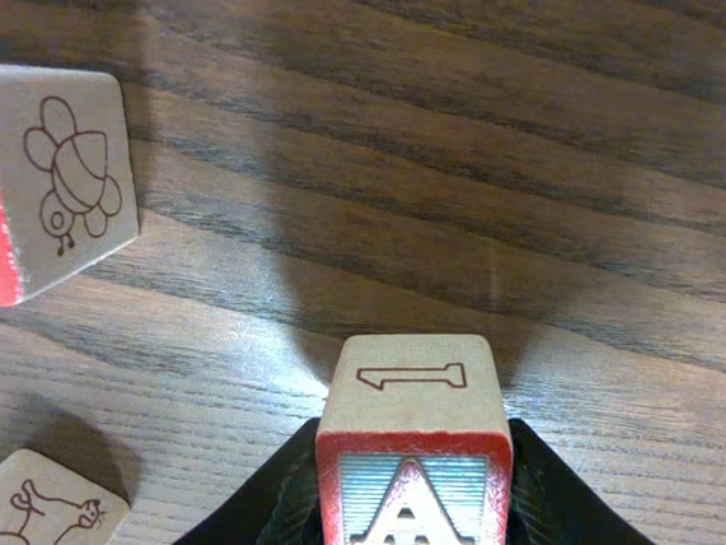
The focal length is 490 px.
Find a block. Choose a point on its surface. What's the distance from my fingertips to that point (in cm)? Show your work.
Where the fingertips would meet: at (403, 447), depth ≈ 9.5 cm
Block: at (27, 174), depth ≈ 6.4 cm
Ahead = object depth - fingertip depth = 6.4 - 9.5 = -3.1 cm
Right of the fingertips ≈ -4.9 cm
Down from the fingertips ≈ -4.7 cm
Distance = √(ahead² + right² + down²) = √((-3.1)² + (-4.9)² + (-4.7)²) = 7.5 cm
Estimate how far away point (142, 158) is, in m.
0.088
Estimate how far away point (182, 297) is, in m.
0.098
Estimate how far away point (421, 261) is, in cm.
9.4
